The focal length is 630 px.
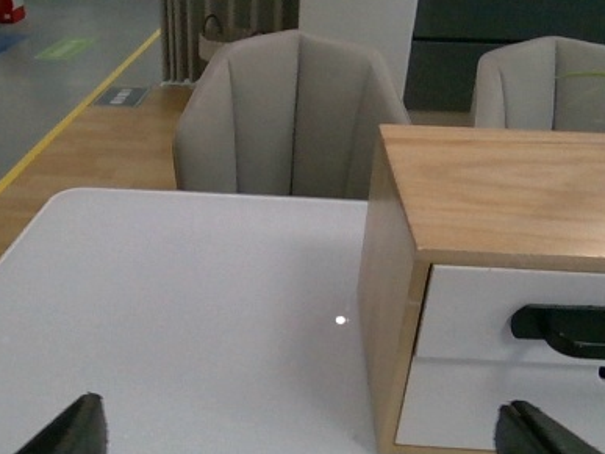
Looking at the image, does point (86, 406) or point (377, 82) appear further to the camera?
point (377, 82)

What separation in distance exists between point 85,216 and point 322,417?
20.55 inches

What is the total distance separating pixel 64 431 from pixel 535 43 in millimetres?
1407

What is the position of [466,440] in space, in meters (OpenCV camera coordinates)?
(0.134, 0.175, 0.510)

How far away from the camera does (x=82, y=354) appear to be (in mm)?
630

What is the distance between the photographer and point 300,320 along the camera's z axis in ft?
2.343

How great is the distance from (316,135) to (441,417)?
2.628 ft

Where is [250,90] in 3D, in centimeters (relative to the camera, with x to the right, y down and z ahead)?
(-9.7, -25.1, 117.9)

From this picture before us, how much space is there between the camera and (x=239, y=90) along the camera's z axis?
1.167 m

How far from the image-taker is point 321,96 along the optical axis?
119.8 centimetres

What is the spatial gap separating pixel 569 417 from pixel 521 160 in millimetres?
231

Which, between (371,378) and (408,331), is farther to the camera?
(371,378)

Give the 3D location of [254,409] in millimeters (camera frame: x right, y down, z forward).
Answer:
(-45, 172, 575)

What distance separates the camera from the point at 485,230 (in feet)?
1.496

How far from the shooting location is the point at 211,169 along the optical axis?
3.720 feet

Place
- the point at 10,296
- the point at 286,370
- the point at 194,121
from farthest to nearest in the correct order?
the point at 194,121
the point at 10,296
the point at 286,370

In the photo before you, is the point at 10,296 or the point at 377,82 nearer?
the point at 10,296

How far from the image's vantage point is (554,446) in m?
0.088

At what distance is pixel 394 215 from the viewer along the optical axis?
20.51 inches

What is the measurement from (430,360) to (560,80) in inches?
40.77

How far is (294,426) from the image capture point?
0.559m

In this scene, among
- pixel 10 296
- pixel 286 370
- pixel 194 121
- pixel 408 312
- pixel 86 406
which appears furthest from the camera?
pixel 194 121

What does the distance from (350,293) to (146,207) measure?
37.1cm
